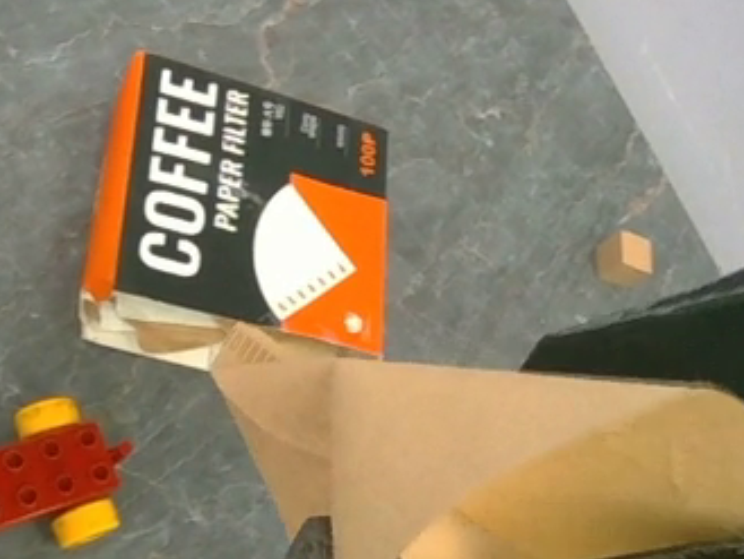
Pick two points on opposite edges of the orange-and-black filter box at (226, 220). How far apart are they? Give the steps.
Actual size ≈ 14.0 cm
Edges: (99, 193), (386, 256)
Size in pixels = √((386 - 99)² + (256 - 193)²) = 294 px
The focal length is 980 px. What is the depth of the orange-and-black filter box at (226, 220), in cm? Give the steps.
Depth = focal length · actual size / size in pixels = 980 · 14.0 / 294 = 46.7 cm
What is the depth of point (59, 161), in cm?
48.4
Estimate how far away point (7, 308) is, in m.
0.45
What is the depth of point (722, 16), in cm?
66.9
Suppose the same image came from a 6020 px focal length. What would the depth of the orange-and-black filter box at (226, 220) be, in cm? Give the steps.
Depth = focal length · actual size / size in pixels = 6020 · 14.0 / 294 = 286.7 cm
